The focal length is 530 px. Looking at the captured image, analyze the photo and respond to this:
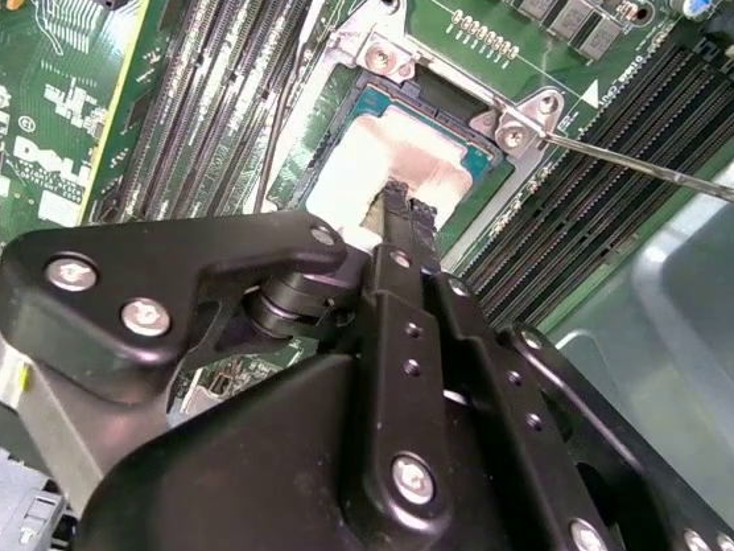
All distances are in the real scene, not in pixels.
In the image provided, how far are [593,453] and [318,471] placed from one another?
2.42 inches

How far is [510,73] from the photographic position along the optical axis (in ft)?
0.498

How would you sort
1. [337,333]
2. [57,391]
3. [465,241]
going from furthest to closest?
[465,241], [337,333], [57,391]

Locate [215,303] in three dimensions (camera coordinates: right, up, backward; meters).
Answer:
(-0.028, -0.005, -0.097)

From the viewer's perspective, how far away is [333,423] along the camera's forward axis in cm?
7.4

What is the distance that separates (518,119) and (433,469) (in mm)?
120

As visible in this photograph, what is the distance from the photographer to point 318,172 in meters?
0.167

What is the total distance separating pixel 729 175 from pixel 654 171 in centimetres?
7.5

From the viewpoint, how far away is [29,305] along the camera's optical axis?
0.209ft

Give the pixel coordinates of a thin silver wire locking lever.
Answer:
(672, 177)

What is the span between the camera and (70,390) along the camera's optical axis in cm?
6.6

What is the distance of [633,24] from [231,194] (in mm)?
130

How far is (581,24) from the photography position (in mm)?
142

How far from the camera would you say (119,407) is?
68mm

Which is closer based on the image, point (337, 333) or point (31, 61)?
point (337, 333)

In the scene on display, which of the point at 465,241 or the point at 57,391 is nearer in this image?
the point at 57,391

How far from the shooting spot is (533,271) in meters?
0.192

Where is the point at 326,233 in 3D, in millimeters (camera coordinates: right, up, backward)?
(-9, 9, -114)
